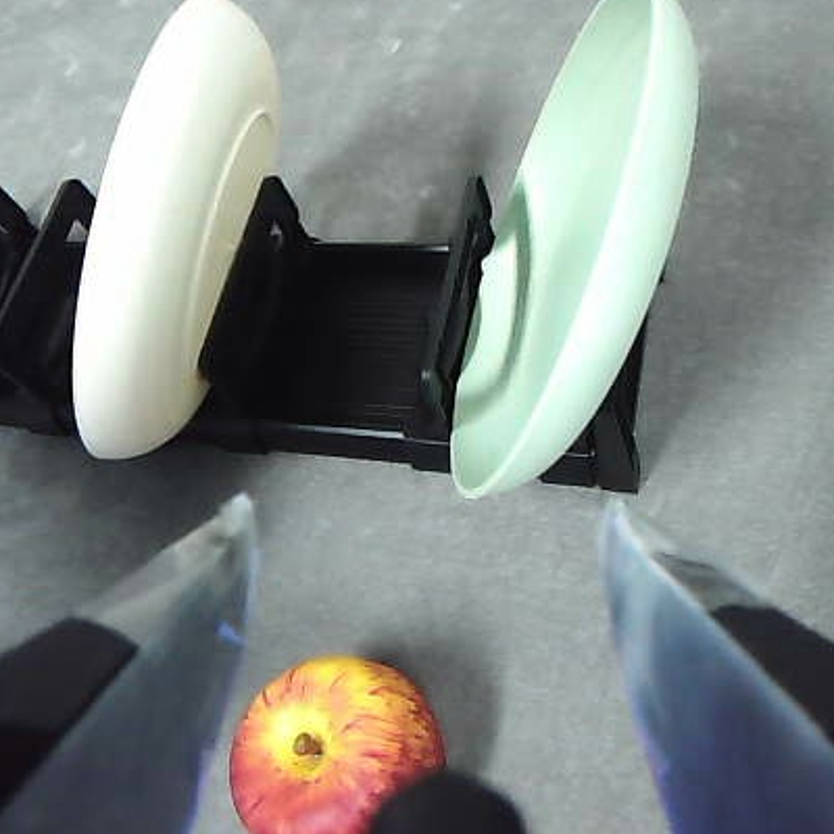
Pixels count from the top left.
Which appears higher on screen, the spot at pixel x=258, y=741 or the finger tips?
The finger tips.
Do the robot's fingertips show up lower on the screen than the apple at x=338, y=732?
No.
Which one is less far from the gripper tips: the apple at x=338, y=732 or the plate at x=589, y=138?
The apple.
